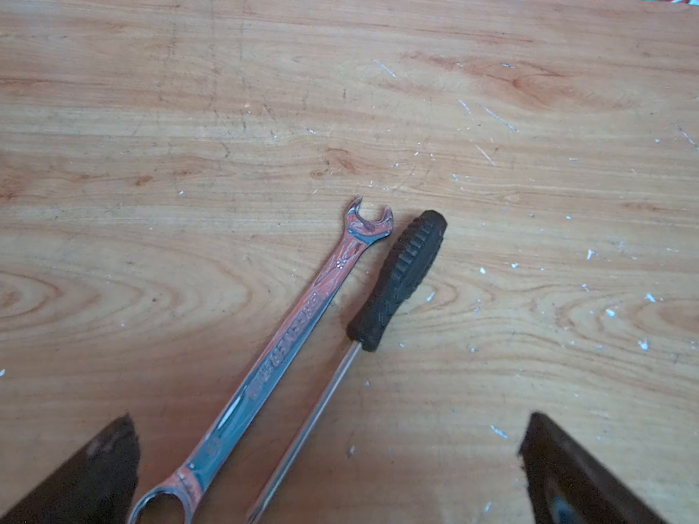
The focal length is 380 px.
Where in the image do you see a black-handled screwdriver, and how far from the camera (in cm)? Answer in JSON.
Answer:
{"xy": [396, 279], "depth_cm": 18.0}

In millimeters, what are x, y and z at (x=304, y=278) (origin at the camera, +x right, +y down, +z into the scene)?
(-23, 7, 189)

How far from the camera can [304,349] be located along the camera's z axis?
6.81 inches

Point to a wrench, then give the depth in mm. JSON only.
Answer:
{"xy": [289, 356], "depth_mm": 167}

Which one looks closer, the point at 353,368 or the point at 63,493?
the point at 63,493

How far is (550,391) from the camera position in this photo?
7.13 inches

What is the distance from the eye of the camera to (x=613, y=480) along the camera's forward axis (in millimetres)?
83

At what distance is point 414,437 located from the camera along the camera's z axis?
16.4 centimetres

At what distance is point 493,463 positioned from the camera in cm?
16.4

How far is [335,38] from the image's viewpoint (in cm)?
29.3

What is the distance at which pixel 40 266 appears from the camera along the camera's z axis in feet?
0.568

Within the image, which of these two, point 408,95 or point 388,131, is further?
point 408,95

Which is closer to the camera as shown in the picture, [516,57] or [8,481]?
[8,481]

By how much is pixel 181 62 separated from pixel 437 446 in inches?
10.68

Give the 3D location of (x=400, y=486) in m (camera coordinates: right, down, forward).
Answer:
(0.018, 0.078, 0.156)

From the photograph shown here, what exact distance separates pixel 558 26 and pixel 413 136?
0.214 meters

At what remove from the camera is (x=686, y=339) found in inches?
8.01

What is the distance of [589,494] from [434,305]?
0.113 m

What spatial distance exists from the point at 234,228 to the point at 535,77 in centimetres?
26.0
